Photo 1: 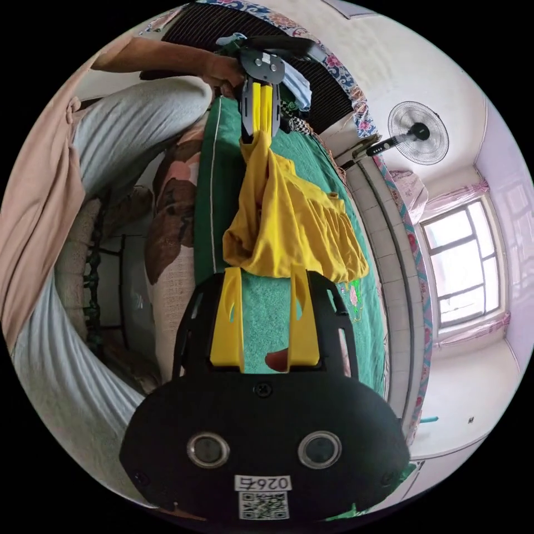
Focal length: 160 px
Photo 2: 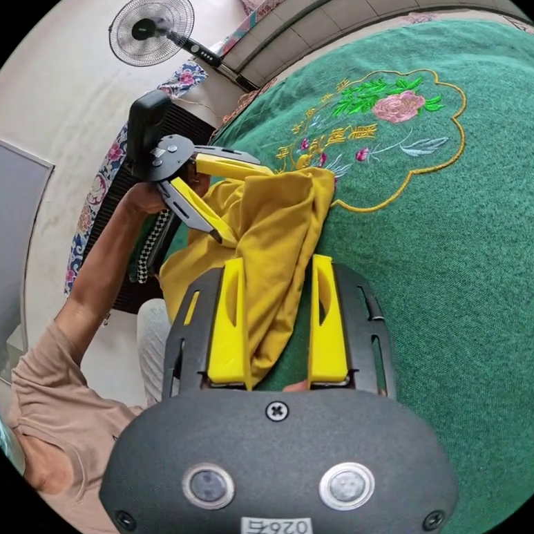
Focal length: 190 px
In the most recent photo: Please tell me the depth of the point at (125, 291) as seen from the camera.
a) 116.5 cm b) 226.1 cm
a) 116.5 cm

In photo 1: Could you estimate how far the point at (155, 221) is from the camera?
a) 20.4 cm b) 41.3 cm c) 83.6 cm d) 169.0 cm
a) 20.4 cm

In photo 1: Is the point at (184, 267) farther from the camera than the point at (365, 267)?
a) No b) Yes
a) No

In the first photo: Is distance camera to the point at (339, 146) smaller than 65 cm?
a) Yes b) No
b) No

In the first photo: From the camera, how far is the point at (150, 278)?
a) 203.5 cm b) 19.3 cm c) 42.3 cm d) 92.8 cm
b) 19.3 cm

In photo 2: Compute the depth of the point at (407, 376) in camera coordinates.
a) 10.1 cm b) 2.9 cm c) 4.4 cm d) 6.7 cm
a) 10.1 cm

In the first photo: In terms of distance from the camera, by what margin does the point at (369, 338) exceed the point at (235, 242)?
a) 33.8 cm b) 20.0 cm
a) 33.8 cm

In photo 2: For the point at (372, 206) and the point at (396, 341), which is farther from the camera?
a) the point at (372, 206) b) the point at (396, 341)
a) the point at (372, 206)

